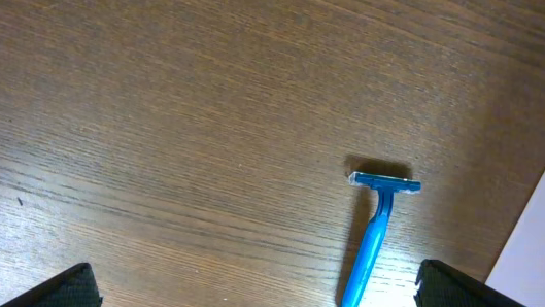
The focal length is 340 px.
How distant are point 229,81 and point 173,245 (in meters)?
0.120

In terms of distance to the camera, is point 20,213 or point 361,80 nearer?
point 361,80

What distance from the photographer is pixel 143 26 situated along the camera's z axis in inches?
7.43

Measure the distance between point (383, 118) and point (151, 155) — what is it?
14.6 centimetres

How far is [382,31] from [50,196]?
0.234m

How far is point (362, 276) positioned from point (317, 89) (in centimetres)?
12.8

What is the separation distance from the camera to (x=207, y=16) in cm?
18.8

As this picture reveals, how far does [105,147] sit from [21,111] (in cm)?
5.5

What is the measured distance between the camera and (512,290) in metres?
0.243

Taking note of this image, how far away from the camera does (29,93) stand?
198 mm

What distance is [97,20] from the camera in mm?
187

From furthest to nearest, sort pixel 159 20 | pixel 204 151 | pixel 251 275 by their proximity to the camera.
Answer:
pixel 251 275 > pixel 204 151 > pixel 159 20

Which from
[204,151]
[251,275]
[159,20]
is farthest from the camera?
[251,275]

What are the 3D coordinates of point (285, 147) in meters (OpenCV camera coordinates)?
(0.008, -0.003, 0.210)

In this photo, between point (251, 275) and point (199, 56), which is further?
point (251, 275)

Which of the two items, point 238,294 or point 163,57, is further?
point 238,294

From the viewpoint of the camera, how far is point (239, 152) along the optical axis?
0.693ft

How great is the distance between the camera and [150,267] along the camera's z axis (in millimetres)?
236

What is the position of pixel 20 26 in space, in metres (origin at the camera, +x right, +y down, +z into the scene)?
(-0.145, -0.073, 0.187)

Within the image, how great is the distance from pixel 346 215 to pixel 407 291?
79 mm

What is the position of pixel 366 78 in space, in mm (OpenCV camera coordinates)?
(55, -43, 198)

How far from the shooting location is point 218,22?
0.618 ft

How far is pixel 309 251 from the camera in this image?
23.3 cm
